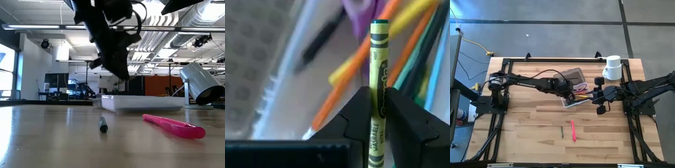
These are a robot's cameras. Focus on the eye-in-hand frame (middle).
How much must you move, and which ways, to put your fingers on the yellow-green crayon at column 378, row 83, in centimeters? Tell me briefly.
Answer: 0.2 centimetres left, 1.3 centimetres up and 0.9 centimetres back in the hand's frame.
